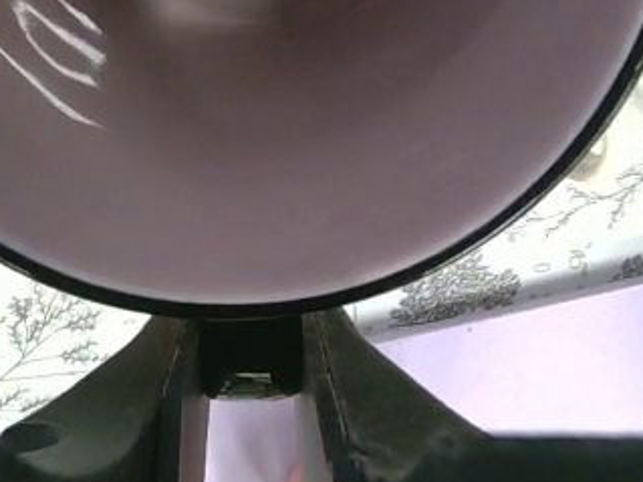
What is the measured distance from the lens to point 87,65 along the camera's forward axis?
4.46 inches

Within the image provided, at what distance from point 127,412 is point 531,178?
5.1 cm

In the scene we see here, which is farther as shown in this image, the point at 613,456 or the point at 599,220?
the point at 599,220

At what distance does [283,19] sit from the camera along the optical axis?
0.481 ft

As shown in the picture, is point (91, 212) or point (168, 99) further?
point (168, 99)

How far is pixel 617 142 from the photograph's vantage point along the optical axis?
34.3 centimetres

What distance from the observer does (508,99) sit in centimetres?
9.7

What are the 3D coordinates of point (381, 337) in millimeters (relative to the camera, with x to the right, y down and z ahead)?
(25, 41, 341)

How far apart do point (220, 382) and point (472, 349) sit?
25.3 centimetres

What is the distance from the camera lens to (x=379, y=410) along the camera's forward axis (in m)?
0.084

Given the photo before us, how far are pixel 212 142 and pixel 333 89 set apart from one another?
0.071ft

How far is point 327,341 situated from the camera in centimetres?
10.5

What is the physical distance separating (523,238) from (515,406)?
0.082m

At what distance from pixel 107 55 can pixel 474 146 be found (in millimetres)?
58

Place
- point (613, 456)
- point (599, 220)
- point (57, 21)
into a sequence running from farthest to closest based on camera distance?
1. point (599, 220)
2. point (57, 21)
3. point (613, 456)

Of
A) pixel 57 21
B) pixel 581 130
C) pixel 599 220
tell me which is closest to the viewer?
pixel 581 130

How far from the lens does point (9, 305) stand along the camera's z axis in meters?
0.296

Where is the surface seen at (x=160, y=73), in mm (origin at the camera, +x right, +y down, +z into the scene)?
(-26, -27, 124)

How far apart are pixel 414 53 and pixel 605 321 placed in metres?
0.288

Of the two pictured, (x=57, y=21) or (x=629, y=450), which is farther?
(x=57, y=21)

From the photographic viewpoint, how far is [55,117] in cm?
10.1

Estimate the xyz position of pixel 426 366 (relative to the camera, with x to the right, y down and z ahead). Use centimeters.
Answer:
(4.5, 5.4, 35.3)

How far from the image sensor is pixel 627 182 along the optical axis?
13.84 inches
